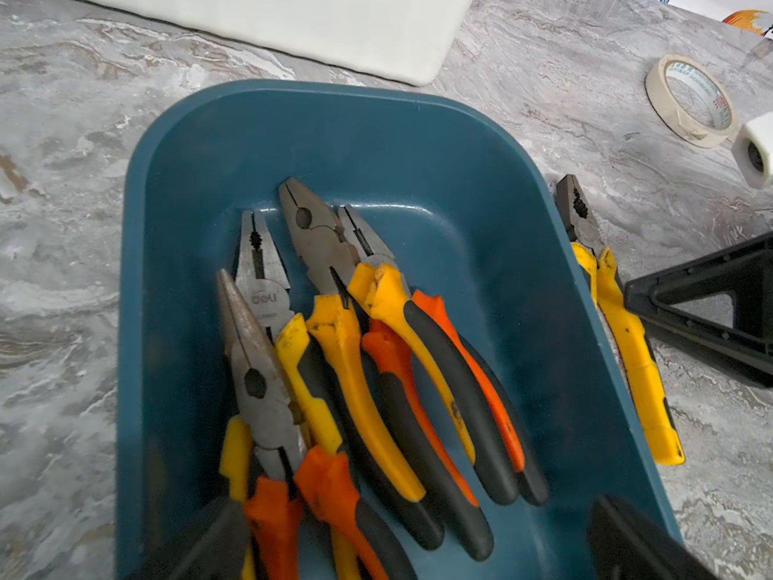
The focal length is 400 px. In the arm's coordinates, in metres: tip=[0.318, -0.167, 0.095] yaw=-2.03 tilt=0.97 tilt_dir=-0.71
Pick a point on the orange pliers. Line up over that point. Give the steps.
Orange pliers: at (307, 472)
Where the gripper would land: (374, 519)
Gap right in the picture ≈ -0.025 m
Gap up in the picture ≈ 0.014 m
Picture right, in the arm's axes = (cos(yaw), sin(yaw)) = (cos(-2.03), sin(-2.03)) = (-0.443, -0.896)
Picture up, in the arm's axes = (-sin(yaw), cos(yaw)) = (0.896, -0.443)
Move = gap right × picture right + gap up × picture up = -0.025 × (-0.443, -0.896) + 0.014 × (0.896, -0.443) = (0.024, 0.016) m
New position = tip + move = (0.318, -0.167) + (0.024, 0.016) = (0.342, -0.151) m
Length of the move = √(0.024² + 0.016²) = 0.029 m
Lined up before the move (within 0.02 m)? 0.029 ≥ 0.02, so no
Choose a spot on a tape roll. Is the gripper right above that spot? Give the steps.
Tape roll: at (697, 128)
Where the gripper would land: (374, 519)
Gap right in the picture ≈ 0.283 m
Gap up in the picture ≈ 0.287 m
Picture right, in the arm's axes = (cos(yaw), sin(yaw)) = (cos(-2.03), sin(-2.03)) = (-0.443, -0.896)
Picture up, in the arm's axes = (-sin(yaw), cos(yaw)) = (0.896, -0.443)
Move = gap right × picture right + gap up × picture up = 0.283 × (-0.443, -0.896) + 0.287 × (0.896, -0.443) = (0.132, -0.381) m
New position = tip + move = (0.318, -0.167) + (0.132, -0.381) = (0.450, -0.548) m
Length of the move = √(0.132² + (-0.381)²) = 0.403 m
Lined up (within 0.02 m)? 0.403 ≥ 0.02, so no
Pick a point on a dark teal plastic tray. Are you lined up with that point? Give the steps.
Dark teal plastic tray: at (405, 154)
Where the gripper would land: (374, 519)
Gap right in the picture ≈ 0.007 m
Gap up in the picture ≈ 0.153 m
Picture right, in the arm's axes = (cos(yaw), sin(yaw)) = (cos(-2.03), sin(-2.03)) = (-0.443, -0.896)
Picture up, in the arm's axes = (-sin(yaw), cos(yaw)) = (0.896, -0.443)
Move = gap right × picture right + gap up × picture up = 0.007 × (-0.443, -0.896) + 0.153 × (0.896, -0.443) = (0.134, -0.074) m
New position = tip + move = (0.318, -0.167) + (0.134, -0.074) = (0.452, -0.241) m
Length of the move = √(0.134² + (-0.074)²) = 0.153 m
Lined up (within 0.02 m)? 0.153 ≥ 0.02, so no
